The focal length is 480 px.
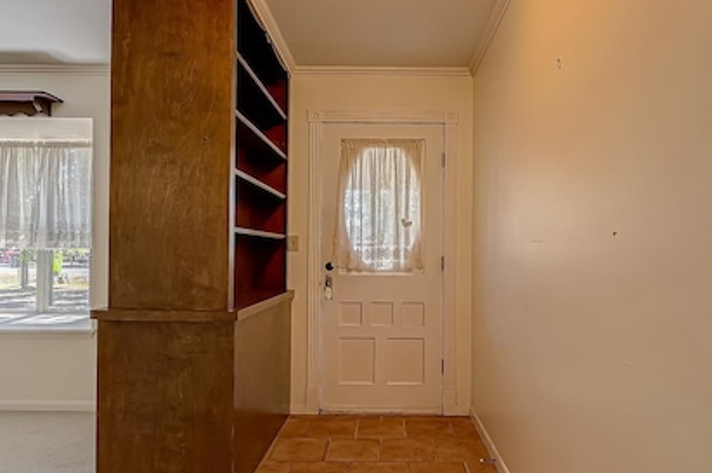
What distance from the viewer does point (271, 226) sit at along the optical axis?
3.53m

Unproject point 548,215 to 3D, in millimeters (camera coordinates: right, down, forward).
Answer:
(731, -78, 1738)

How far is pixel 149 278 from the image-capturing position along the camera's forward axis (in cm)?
226

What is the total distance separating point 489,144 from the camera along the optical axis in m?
2.85

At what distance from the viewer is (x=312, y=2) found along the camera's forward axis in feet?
8.69

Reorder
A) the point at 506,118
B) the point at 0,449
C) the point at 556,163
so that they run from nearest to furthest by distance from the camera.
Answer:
the point at 556,163 < the point at 506,118 < the point at 0,449

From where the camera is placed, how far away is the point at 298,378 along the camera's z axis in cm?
351

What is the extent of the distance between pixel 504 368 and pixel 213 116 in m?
1.86

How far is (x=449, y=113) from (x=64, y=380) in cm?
342

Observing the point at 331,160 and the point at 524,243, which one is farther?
the point at 331,160

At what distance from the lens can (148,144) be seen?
7.47 feet

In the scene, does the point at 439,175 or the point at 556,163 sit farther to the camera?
the point at 439,175

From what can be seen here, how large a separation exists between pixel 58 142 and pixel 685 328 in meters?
4.48

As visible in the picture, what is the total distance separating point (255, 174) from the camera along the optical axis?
11.6 ft

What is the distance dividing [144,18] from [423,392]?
2.81 m

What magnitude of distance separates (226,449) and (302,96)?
7.94 ft

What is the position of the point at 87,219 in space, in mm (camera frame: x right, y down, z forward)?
(-2076, -132, 3997)

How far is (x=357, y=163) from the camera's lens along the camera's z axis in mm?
3508

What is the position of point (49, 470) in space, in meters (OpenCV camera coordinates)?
(-1.62, 1.25, 2.72)

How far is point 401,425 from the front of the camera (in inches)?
127

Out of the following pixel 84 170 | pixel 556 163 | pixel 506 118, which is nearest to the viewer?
pixel 556 163

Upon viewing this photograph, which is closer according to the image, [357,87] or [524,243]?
[524,243]

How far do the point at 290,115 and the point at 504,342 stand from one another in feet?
7.27
